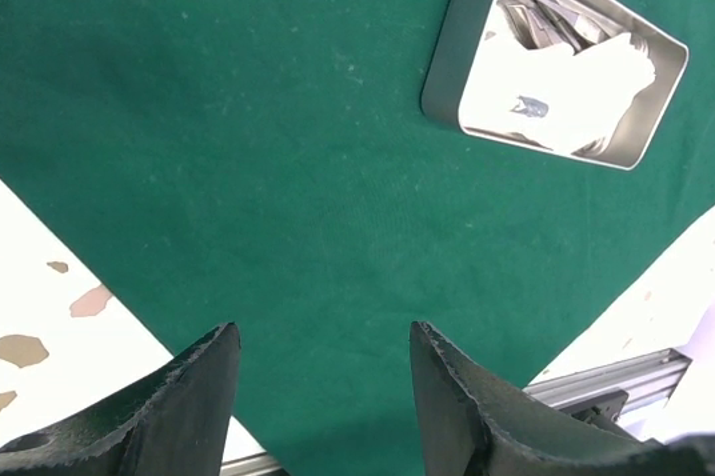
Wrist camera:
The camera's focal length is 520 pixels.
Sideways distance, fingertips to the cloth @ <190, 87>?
Left: 5.6 cm

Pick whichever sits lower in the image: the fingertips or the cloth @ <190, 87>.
The fingertips

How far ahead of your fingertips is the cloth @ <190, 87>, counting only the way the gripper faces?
10.2 cm

